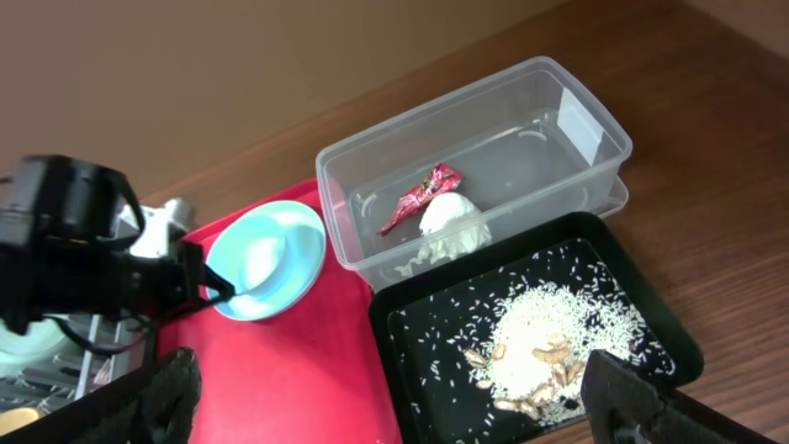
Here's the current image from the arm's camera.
> Aligning with the black tray at [441, 411]. Lateral correction? Vertical correction? [centimeters] Leave out the unit. Positive means right and up.
(5.0, -26.7)
> How far does the TCP still need to travel forward to reach the level of the red tray at [294, 382]? [centimeters] Leave out the unit.
26.8
> which way in the cam pic up or down so the jaws face the red tray at [294, 382]
down
> What is the forward (approach-axis) distance from the jaw tips to the white tissue? [centimeters] Leave out the unit.
36.5
